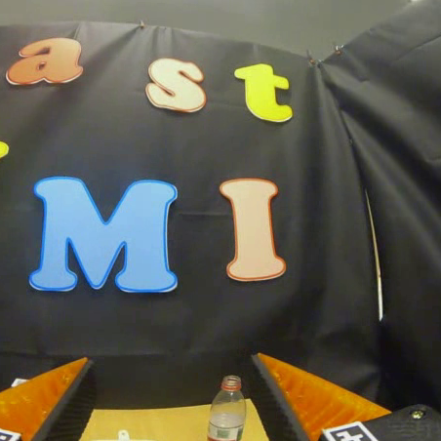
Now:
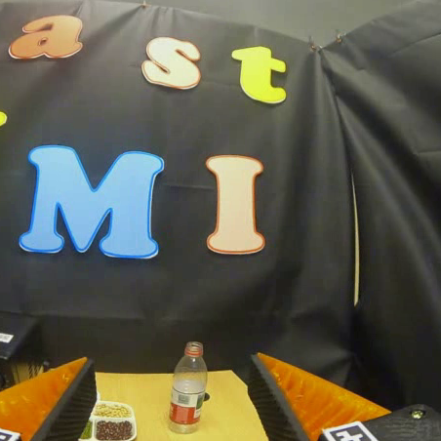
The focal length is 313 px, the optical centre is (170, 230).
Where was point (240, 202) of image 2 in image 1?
[257, 227]
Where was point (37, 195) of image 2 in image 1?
[46, 230]
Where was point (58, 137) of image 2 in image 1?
[63, 167]
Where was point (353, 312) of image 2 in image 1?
[380, 328]
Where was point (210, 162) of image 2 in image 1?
[223, 187]
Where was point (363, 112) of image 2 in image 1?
[371, 125]
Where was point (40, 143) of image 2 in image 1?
[45, 175]
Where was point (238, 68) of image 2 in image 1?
[242, 87]
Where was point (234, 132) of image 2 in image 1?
[245, 154]
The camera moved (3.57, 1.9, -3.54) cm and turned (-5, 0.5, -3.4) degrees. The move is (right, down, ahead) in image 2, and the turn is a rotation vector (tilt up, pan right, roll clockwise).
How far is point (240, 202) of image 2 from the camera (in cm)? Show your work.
In image 1: (257, 227)
Lens distortion: too large to triangulate
Depth by eye ≈ 83.8 cm
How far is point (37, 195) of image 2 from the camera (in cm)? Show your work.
In image 1: (46, 230)
Lens distortion: too large to triangulate
Depth by eye ≈ 71.8 cm
